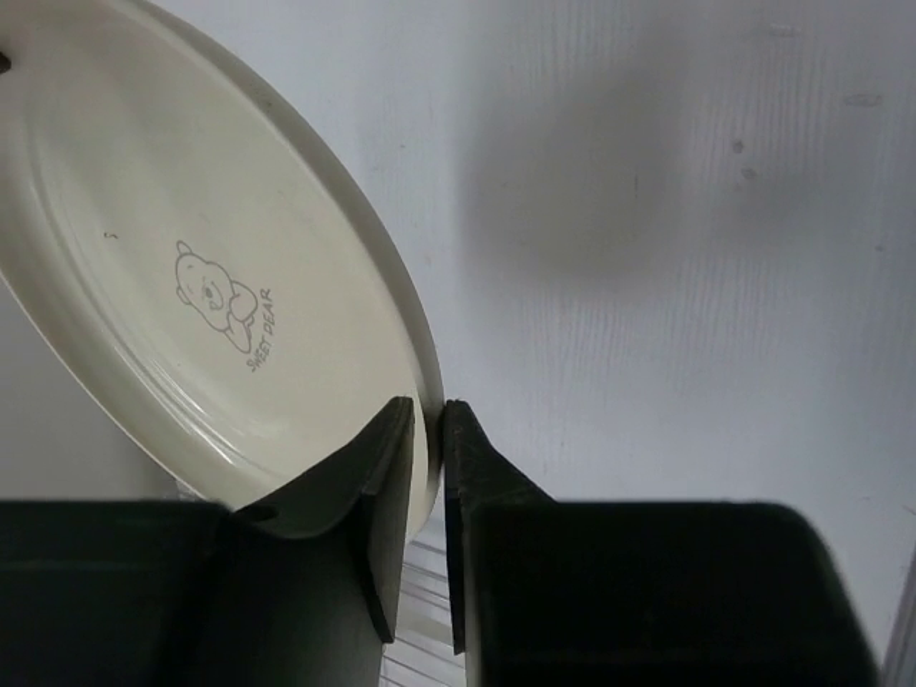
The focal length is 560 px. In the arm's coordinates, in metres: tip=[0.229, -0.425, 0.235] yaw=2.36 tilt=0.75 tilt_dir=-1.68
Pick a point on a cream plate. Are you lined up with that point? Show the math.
Cream plate: at (186, 258)
Where the gripper would land, going straight down: (427, 412)
Offset right in the picture ≈ -0.100 m
Offset up in the picture ≈ 0.032 m
Picture right, in the arm's axes = (cos(yaw), sin(yaw)) = (cos(2.36), sin(2.36)) = (-0.710, 0.704)
Picture up, in the arm's axes = (-sin(yaw), cos(yaw)) = (-0.704, -0.710)
Move = offset right × picture right + offset up × picture up = -0.100 × (-0.710, 0.704) + 0.032 × (-0.704, -0.710) = (0.048, -0.093) m
New position = tip + move = (0.229, -0.425) + (0.048, -0.093) = (0.277, -0.518) m
Distance to move = √(0.048² + (-0.093)²) = 0.105 m
Lined up (within 0.02 m)? 0.105 ≥ 0.02, so no
